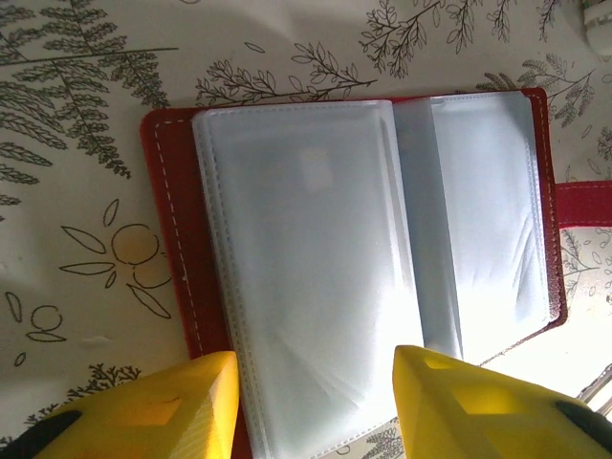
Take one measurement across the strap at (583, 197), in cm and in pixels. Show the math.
Actual size ~ 2.0 cm
Endpoints: (583, 182), (584, 226)
Apparent size = sqrt((584 - 583)**2 + (226 - 182)**2) = 44 px
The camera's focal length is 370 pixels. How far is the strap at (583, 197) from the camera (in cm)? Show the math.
Depth = focal length * actual size / apparent size = 370 * 2.0 / 44 = 16.8 cm
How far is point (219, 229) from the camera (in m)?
0.088
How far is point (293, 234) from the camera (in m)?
0.096
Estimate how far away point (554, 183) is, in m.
0.160
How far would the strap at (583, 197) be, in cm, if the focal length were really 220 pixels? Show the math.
Depth = focal length * actual size / apparent size = 220 * 2.0 / 44 = 10.0 cm
